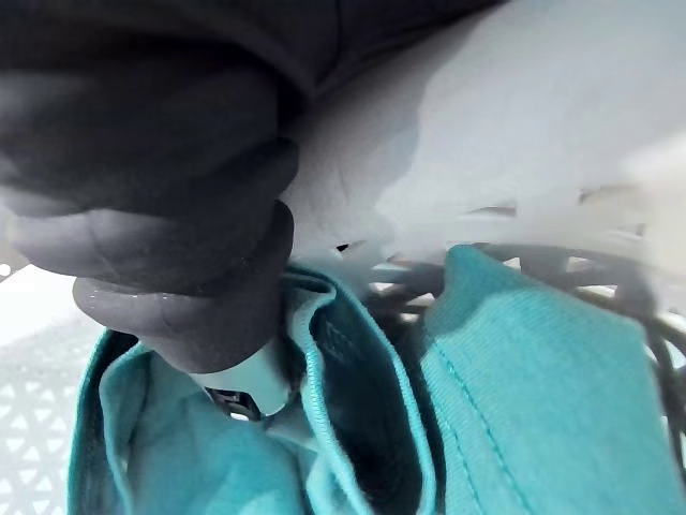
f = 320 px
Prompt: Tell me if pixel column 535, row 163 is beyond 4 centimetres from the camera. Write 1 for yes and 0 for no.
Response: 1

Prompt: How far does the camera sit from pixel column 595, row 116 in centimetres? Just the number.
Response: 7.0

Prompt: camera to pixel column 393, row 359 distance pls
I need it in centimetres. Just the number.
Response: 8.5

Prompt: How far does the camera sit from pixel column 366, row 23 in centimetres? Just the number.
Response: 6.6

